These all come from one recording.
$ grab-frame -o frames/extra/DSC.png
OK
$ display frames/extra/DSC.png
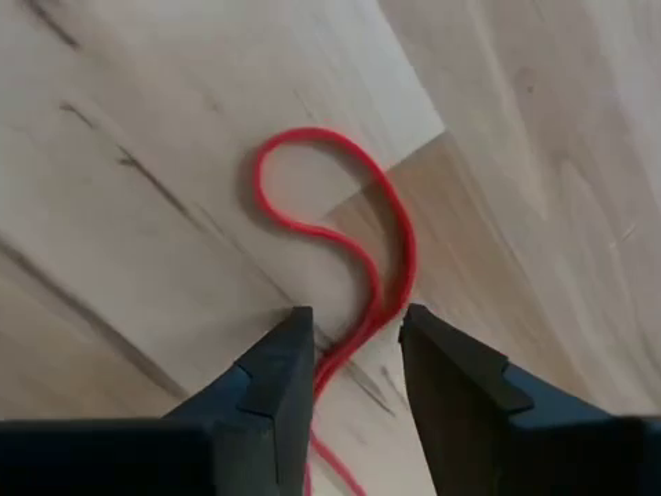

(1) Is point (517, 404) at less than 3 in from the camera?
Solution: yes
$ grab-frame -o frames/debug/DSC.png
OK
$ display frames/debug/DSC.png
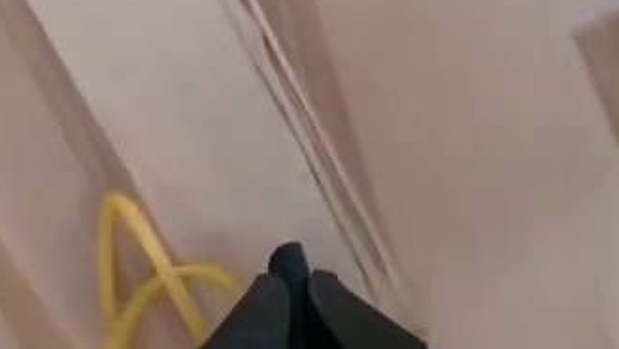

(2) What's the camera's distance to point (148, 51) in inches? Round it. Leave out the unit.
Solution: 5
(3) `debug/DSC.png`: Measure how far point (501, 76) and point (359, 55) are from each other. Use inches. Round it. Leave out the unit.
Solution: 1
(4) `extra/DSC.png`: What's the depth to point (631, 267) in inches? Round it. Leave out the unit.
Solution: 5
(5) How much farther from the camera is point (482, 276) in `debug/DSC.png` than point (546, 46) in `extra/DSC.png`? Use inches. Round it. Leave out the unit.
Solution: 1
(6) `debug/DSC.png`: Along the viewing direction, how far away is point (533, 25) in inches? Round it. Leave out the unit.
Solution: 4
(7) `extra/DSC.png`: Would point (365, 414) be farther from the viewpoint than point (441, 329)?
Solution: yes
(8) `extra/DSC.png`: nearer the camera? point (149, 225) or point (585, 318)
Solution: point (149, 225)
